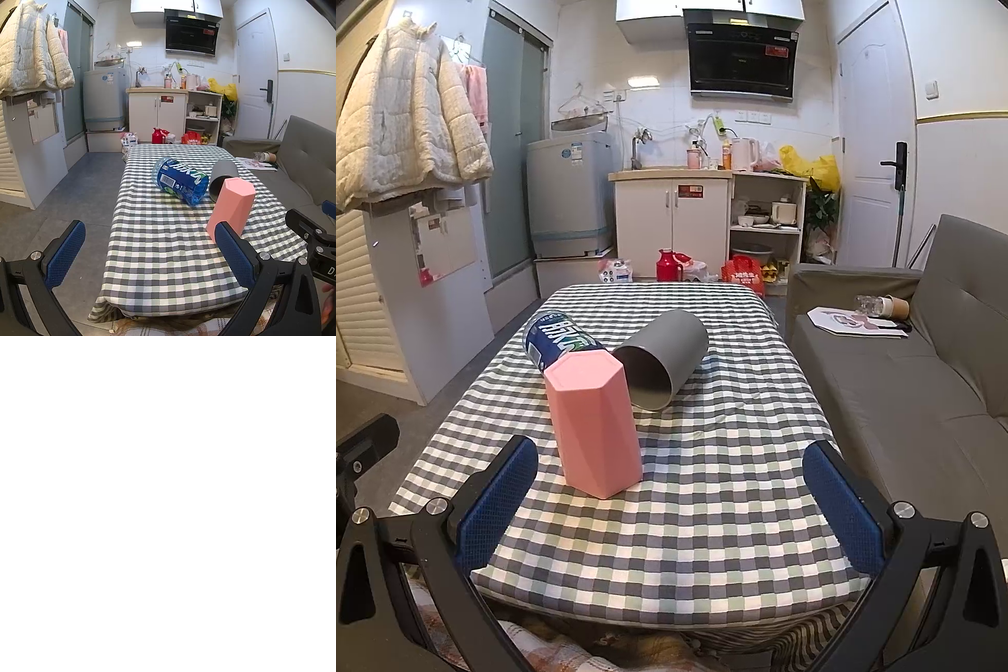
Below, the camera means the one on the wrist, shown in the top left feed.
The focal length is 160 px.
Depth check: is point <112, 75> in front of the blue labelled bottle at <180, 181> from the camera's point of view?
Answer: nope
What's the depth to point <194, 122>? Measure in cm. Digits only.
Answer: 214.7
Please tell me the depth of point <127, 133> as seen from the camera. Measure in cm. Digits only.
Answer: 185.9
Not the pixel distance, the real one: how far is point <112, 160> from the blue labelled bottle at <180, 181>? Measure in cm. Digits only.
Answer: 156.4
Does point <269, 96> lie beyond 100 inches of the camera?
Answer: nope
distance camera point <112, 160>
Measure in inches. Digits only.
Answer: 67.7
